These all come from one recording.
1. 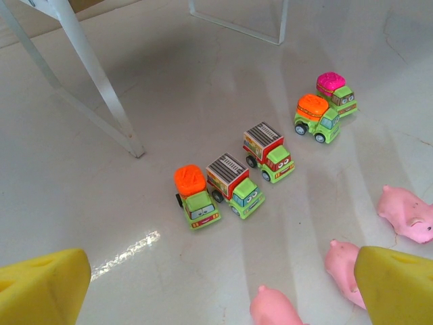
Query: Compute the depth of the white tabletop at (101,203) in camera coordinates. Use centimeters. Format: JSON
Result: {"result_cm": 26.5}
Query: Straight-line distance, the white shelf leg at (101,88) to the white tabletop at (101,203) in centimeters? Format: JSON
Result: {"result_cm": 11.3}
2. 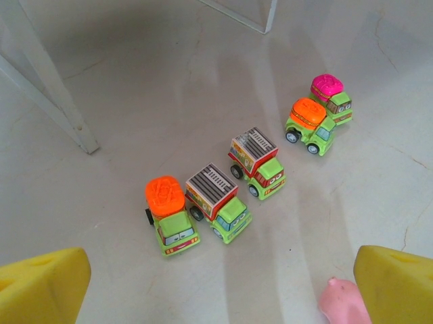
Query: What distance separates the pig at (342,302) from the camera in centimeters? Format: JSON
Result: {"result_cm": 16.2}
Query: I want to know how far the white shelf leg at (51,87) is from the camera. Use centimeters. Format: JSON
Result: {"result_cm": 17.6}
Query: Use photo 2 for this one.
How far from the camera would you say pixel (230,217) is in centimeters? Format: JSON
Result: {"result_cm": 18.5}
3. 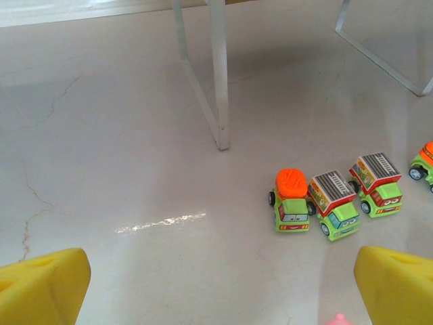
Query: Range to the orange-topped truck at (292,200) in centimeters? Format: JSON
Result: {"result_cm": 22.4}
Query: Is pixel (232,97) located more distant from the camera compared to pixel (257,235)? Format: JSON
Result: {"result": true}
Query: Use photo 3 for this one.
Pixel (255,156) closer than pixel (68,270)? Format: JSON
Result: {"result": false}
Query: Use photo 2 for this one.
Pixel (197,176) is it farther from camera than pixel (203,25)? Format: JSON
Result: {"result": false}
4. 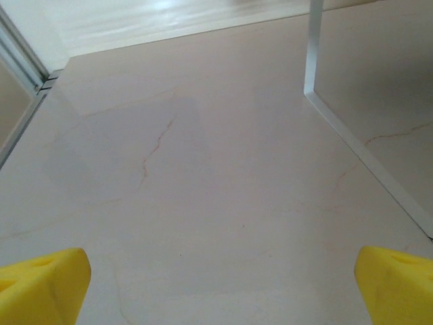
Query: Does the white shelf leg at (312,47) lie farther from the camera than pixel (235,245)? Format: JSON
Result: {"result": true}
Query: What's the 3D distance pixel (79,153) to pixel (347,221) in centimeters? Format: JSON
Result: {"result_cm": 28.3}
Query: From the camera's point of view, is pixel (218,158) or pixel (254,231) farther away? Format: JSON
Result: {"result": "pixel (218,158)"}
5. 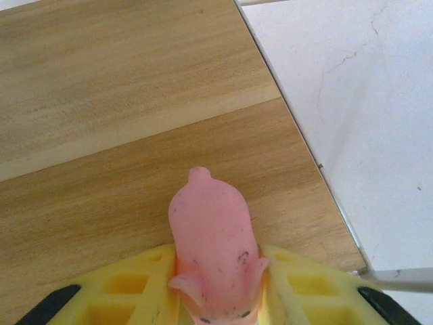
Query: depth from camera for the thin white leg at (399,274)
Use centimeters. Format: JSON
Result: {"result_cm": 23.6}
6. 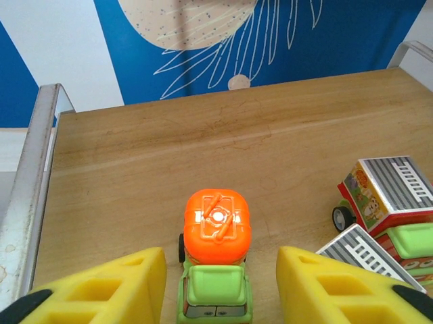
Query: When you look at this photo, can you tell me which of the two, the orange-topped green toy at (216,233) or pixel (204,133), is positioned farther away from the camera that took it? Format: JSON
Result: {"result": "pixel (204,133)"}
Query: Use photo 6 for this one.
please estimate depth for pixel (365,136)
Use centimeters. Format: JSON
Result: {"result_cm": 18.2}
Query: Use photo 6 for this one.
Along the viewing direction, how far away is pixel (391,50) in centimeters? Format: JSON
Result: {"result_cm": 38.4}
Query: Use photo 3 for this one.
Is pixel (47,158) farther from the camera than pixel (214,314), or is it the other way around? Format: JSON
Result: {"result": "pixel (47,158)"}
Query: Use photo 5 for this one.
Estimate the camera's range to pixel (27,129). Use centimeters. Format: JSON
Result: {"result_cm": 12.9}
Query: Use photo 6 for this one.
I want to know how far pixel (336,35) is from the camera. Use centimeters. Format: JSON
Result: {"result_cm": 36.6}
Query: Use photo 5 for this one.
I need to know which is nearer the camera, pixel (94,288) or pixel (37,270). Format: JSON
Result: {"result": "pixel (94,288)"}
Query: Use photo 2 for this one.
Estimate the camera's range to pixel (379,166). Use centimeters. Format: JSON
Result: {"result_cm": 25.3}
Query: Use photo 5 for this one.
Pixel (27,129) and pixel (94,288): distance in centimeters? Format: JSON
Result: {"result_cm": 10.3}
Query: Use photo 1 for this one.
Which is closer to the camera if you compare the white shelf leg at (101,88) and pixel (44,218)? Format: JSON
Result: {"result": "white shelf leg at (101,88)"}
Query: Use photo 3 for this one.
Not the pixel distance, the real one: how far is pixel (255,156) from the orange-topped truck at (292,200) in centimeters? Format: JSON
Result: {"result_cm": 8.5}
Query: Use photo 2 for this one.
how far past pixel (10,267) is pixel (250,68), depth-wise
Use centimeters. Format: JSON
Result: {"result_cm": 24.7}
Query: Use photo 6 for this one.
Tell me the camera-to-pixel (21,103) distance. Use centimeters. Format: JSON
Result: {"result_cm": 43.0}
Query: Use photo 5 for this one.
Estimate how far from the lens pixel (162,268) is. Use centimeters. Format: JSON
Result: {"result_cm": 7.2}
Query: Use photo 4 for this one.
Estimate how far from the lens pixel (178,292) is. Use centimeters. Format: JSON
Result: {"result_cm": 19.1}
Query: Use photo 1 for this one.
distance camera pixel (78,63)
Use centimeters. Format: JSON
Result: {"result_cm": 43.5}
